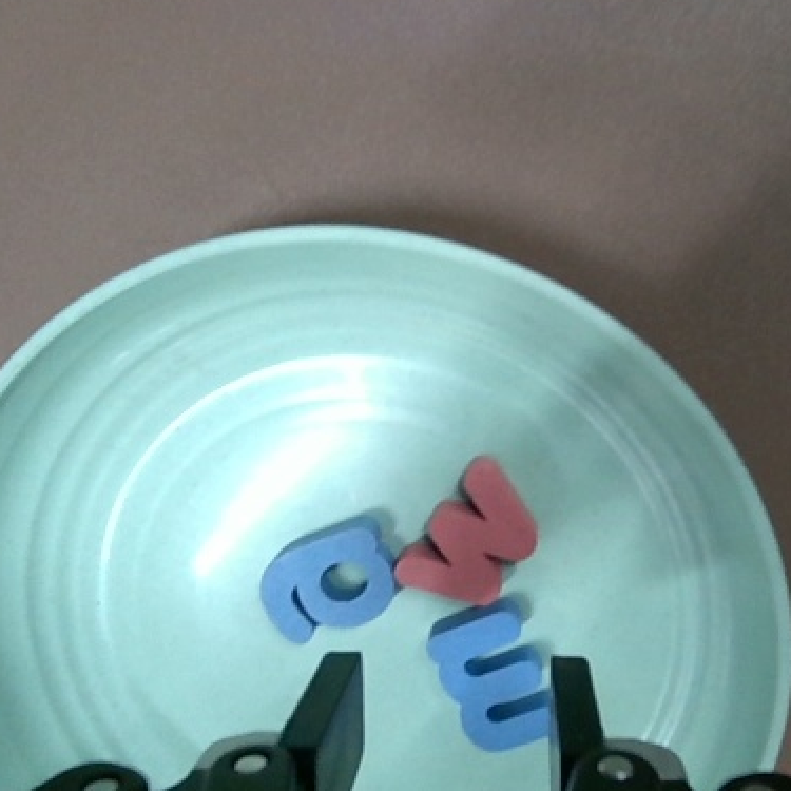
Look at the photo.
<question>How far must you still advance to be level with the pale mint-green plate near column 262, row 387? Tell me briefly.</question>
<answer>Around 36 mm forward.</answer>
<question>left or right of the jaws: the pale mint-green plate
Tell me briefly.</question>
<answer>Looks like left.</answer>
<question>To center the gripper's aim on the pale mint-green plate, which vertical direction in the camera picture? Answer in a sentence.</question>
<answer>Head up to aim at the pale mint-green plate.</answer>
